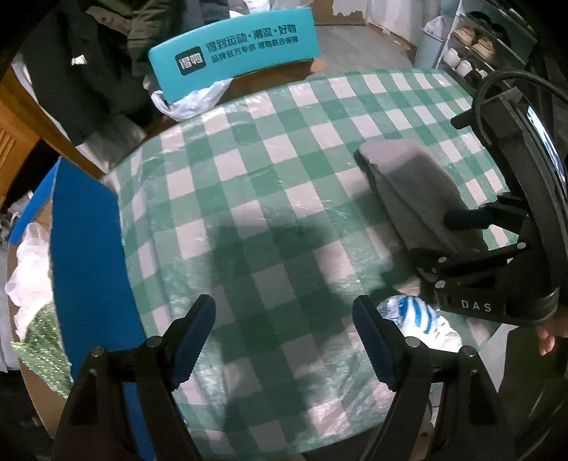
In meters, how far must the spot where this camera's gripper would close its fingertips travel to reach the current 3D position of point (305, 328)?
0.068

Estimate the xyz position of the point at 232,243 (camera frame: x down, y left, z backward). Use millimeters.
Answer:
(4, 47, -201)

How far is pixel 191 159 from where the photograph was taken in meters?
0.224

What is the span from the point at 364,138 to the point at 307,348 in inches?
9.49

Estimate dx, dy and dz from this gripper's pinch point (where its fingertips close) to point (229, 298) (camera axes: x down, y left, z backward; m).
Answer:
(0.018, 0.048, -0.054)

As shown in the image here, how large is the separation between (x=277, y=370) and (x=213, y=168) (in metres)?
0.213

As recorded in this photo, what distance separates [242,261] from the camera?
19.6cm

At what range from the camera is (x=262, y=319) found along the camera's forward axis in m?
0.181

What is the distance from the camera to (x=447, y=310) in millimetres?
99

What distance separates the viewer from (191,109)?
347 mm

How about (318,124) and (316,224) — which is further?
(318,124)

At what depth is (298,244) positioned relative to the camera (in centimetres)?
20.3

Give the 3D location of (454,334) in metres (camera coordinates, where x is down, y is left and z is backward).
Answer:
(0.081, -0.146, -0.129)

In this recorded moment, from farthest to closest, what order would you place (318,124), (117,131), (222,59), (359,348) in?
(117,131), (222,59), (318,124), (359,348)

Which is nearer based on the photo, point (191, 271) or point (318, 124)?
point (191, 271)

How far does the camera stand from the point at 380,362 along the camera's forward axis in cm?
6.9

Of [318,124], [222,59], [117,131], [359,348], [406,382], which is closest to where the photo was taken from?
[406,382]

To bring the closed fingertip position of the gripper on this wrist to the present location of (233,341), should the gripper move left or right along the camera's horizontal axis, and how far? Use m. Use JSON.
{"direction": "left", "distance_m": 0.043}

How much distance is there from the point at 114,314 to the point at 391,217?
0.944ft

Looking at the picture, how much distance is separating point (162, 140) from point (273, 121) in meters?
0.144

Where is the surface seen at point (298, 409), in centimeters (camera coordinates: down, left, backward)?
(15.2, -1.4, -15.0)

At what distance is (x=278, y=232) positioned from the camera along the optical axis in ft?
0.677

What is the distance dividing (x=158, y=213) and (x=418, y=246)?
10.52 inches

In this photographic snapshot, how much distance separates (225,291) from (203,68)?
0.403 m

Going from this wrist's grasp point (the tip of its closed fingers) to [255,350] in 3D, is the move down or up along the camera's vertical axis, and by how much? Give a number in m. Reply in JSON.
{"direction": "down", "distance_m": 0.062}

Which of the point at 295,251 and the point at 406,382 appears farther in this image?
the point at 295,251

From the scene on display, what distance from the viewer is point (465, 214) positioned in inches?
5.71
